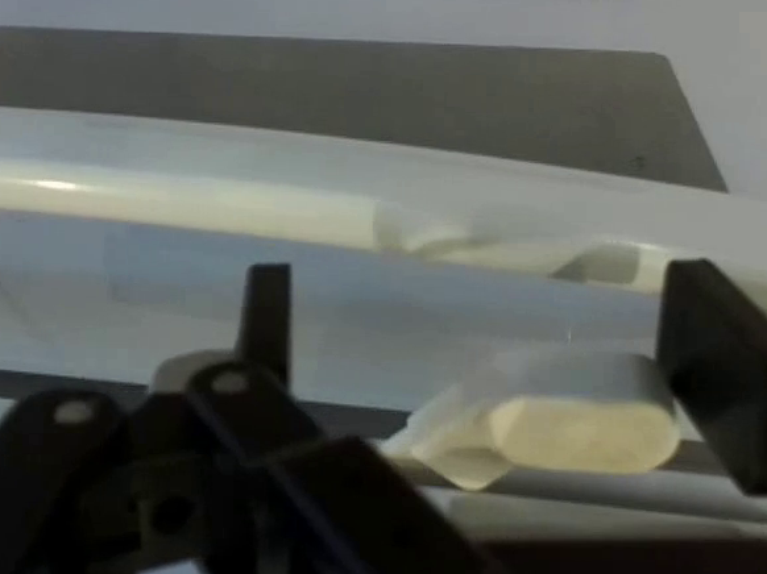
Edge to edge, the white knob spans 0.02 metres.
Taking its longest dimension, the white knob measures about 0.05 metres.
